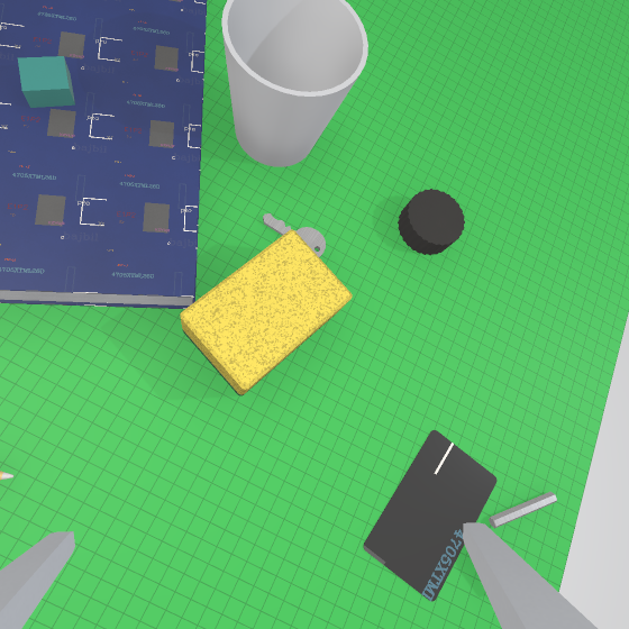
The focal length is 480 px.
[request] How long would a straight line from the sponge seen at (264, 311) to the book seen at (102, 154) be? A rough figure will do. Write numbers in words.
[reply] Fourteen centimetres
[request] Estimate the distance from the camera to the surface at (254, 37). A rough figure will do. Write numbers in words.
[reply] Thirty centimetres
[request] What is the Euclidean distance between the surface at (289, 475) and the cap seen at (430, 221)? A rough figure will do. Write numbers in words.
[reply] Nineteen centimetres
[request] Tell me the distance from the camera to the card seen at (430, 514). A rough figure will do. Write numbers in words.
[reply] Thirty centimetres
